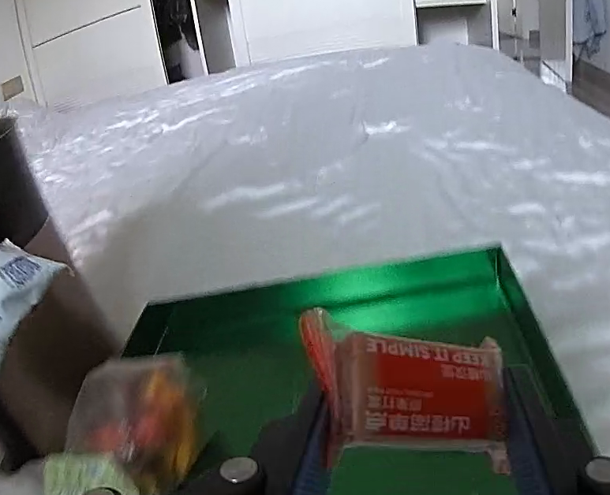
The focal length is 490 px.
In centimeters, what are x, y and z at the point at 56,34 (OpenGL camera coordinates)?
(-129.8, 102.5, -202.8)

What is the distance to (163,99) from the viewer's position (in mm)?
1256

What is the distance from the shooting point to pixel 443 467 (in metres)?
0.237

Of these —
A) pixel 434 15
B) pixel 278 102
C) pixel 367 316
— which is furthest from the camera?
pixel 434 15

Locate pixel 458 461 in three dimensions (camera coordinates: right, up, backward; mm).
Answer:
(79, -118, -237)

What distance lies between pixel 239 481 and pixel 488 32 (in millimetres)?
2234

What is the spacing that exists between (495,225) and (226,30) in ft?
6.849

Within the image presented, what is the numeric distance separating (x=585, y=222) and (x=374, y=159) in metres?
0.287

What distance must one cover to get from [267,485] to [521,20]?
3.954 metres

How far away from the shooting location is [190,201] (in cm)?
61.8

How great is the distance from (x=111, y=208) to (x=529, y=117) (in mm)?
632

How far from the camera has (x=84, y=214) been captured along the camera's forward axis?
2.216 feet

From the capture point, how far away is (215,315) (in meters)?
0.404

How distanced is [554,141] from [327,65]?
75.7 cm

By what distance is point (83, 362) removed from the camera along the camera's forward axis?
343 millimetres

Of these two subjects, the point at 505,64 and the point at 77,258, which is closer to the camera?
the point at 77,258

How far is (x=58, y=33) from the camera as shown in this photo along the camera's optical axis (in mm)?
2026

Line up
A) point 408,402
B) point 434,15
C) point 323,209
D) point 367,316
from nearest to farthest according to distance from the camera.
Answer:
1. point 408,402
2. point 367,316
3. point 323,209
4. point 434,15

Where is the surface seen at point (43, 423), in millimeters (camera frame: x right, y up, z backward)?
(-209, -129, -318)

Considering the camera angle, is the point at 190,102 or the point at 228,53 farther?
the point at 228,53

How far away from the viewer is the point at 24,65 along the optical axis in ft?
6.869

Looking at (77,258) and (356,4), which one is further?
(356,4)

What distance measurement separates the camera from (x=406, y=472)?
0.792ft
